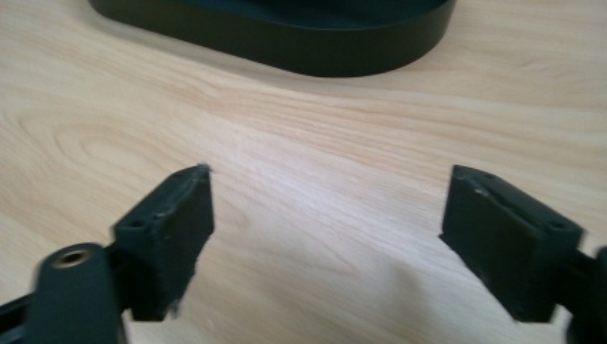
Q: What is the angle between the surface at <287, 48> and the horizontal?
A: 88 deg
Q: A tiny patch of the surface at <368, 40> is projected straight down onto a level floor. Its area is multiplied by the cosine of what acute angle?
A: 90 deg
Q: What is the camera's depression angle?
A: 56 deg
